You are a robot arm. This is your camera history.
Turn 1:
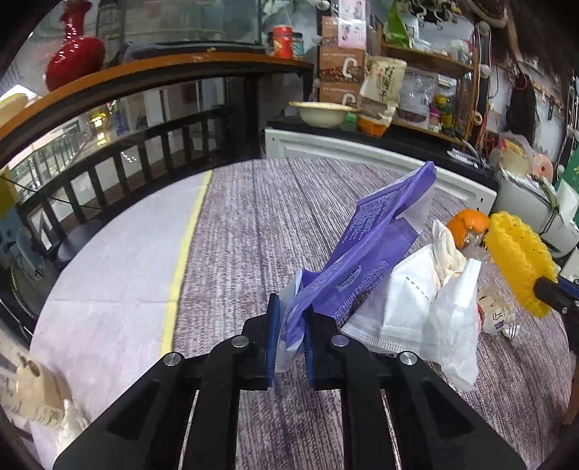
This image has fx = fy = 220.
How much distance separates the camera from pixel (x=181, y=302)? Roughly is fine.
The distance from the camera to pixel (x=181, y=302) is 8 inches.
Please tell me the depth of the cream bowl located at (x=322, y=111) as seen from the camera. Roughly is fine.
The cream bowl located at (x=322, y=111) lies at roughly 23 inches from the camera.
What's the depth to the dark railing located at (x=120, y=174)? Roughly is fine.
The distance from the camera to the dark railing located at (x=120, y=174) is 32 inches.
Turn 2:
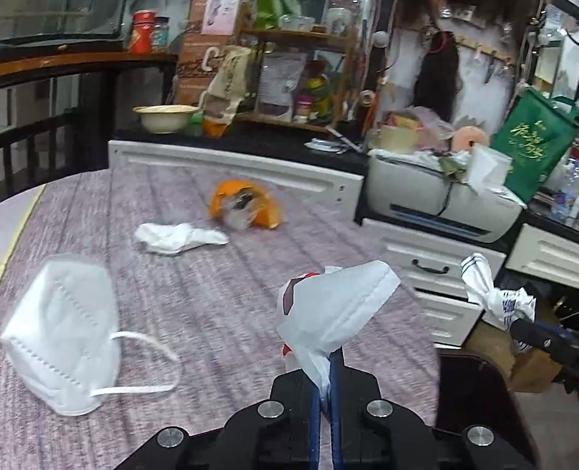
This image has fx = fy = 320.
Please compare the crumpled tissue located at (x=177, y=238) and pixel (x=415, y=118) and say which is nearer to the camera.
From the camera's viewpoint, the closer of the crumpled tissue located at (x=177, y=238) and pixel (x=415, y=118) is the crumpled tissue located at (x=177, y=238).
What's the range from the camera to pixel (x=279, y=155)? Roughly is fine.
The distance from the camera to pixel (x=279, y=155) is 32 inches.
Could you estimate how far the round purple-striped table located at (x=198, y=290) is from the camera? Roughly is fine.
Seen from the camera, the round purple-striped table located at (x=198, y=290) lies at a depth of 13 inches.
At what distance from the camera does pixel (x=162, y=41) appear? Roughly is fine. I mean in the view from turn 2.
Judging by eye, pixel (x=162, y=41) is 39 inches from the camera.
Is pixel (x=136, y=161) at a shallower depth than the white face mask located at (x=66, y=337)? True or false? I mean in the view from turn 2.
false
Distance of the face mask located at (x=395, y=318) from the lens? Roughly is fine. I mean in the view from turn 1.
The face mask located at (x=395, y=318) is at a depth of 5 inches.
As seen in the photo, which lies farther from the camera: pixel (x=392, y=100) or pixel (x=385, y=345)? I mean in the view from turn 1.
Between pixel (x=385, y=345) and pixel (x=392, y=100), the one that lies farther from the camera is pixel (x=392, y=100).
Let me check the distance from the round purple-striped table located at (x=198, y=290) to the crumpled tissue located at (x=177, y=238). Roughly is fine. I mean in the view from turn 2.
Taking depth into account, the round purple-striped table located at (x=198, y=290) and the crumpled tissue located at (x=177, y=238) are 3 inches apart.
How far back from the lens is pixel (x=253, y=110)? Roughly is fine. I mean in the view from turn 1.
In camera coordinates, pixel (x=253, y=110) has a depth of 43 inches.
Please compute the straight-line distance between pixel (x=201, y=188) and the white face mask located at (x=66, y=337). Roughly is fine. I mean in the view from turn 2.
The distance from pixel (x=201, y=188) to the white face mask located at (x=66, y=337) is 17 inches.
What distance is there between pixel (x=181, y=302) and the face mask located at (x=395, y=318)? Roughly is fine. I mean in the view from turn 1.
The distance from pixel (x=181, y=302) to the face mask located at (x=395, y=318) is 7 inches.
